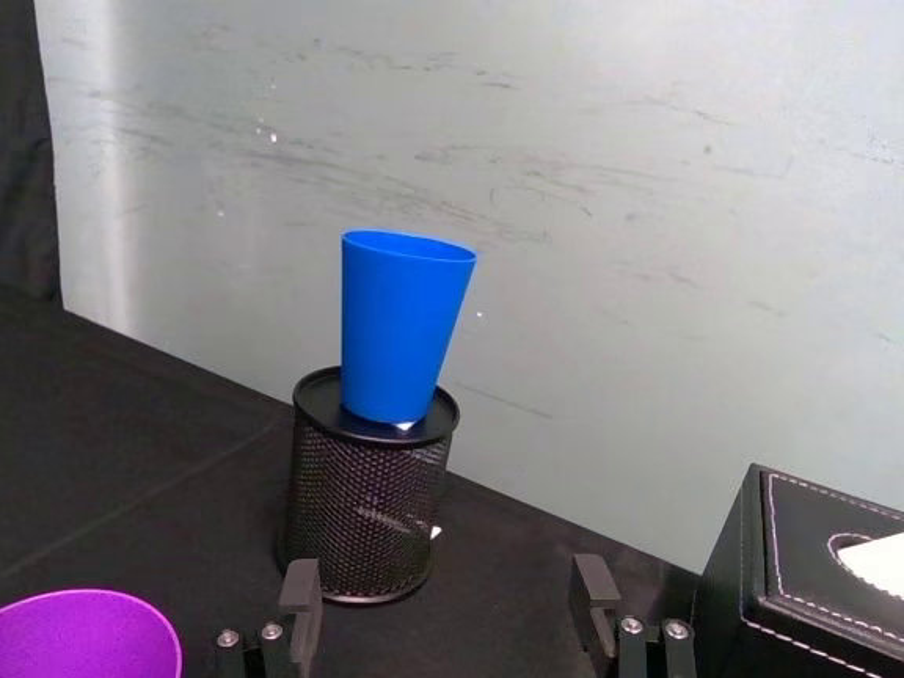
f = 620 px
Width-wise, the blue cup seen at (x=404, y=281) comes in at 0.05 meters.
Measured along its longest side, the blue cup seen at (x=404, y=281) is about 0.09 meters.
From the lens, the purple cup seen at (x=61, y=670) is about 0.19 meters away.
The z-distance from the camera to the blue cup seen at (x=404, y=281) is 0.26 meters.
